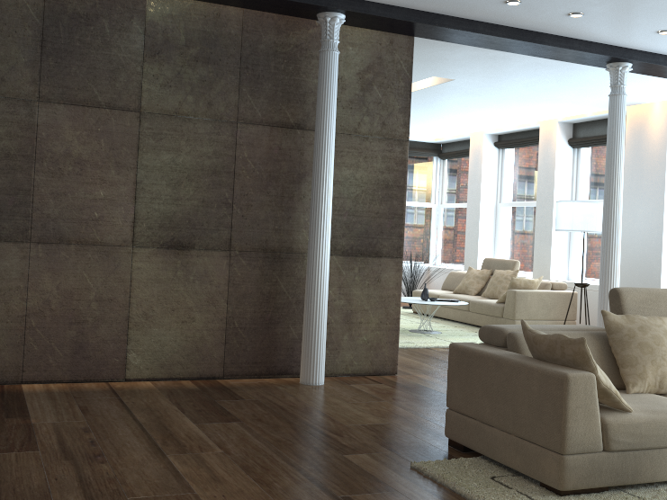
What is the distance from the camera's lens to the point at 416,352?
8328 mm

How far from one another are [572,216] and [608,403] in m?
5.98

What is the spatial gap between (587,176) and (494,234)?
2.28 metres

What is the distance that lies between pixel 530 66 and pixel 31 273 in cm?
531

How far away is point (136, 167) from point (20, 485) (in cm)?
288

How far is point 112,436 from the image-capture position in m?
4.39

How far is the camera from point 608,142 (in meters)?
7.45

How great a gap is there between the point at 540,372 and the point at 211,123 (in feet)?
10.9

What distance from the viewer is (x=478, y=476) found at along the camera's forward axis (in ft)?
13.1

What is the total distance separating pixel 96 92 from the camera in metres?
5.73

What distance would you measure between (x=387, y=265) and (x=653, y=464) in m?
3.17

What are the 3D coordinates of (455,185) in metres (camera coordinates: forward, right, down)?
(14.81, 2.25, -1.20)

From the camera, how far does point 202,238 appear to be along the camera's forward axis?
611cm

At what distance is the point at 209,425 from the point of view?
4.75 metres

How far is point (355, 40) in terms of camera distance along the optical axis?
21.6 feet

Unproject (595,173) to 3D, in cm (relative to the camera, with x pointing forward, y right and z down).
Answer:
(1150, 375, -111)

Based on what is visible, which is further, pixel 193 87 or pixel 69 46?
pixel 193 87

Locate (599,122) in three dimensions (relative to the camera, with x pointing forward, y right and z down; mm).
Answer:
(11342, 3762, -1808)

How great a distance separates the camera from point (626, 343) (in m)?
4.51

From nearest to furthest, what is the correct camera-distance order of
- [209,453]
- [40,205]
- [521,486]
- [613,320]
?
[521,486]
[209,453]
[613,320]
[40,205]

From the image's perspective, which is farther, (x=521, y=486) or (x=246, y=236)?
(x=246, y=236)

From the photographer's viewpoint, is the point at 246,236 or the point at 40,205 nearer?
the point at 40,205

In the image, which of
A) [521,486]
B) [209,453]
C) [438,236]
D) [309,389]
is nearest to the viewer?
[521,486]
